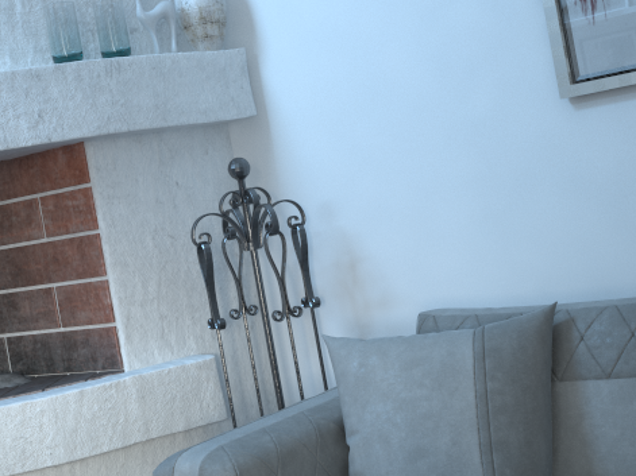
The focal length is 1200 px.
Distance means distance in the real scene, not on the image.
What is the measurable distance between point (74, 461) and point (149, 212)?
783 mm

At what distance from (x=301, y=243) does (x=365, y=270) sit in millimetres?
241

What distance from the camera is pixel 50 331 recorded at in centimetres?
384

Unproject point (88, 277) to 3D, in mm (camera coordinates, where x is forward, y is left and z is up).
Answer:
(3687, 707, -120)

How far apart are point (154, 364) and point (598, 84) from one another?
1578 millimetres

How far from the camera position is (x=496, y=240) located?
3448 millimetres

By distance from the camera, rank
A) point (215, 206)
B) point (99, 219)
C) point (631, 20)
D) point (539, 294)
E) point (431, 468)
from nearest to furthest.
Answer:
point (431, 468), point (631, 20), point (539, 294), point (99, 219), point (215, 206)

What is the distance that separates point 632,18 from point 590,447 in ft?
3.77

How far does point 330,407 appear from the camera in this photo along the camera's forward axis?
9.15ft

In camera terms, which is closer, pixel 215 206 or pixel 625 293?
pixel 625 293

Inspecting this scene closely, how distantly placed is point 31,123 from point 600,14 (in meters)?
1.62

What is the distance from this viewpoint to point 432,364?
8.48ft

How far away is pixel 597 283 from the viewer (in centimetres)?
328

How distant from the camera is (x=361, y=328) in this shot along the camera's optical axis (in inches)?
149

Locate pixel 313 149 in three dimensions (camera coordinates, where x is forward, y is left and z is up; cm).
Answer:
(379, 1, 28)

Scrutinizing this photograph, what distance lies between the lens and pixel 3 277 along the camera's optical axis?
393 cm

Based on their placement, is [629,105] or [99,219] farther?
[99,219]

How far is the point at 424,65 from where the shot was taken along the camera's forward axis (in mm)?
3506

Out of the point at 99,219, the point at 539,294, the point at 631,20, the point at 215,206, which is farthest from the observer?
the point at 215,206

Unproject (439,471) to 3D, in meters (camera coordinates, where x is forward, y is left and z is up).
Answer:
(2.48, -0.25, -0.48)

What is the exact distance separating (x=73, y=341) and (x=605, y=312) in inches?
71.3

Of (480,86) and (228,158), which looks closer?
(480,86)

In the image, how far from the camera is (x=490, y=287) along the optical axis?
3483 millimetres
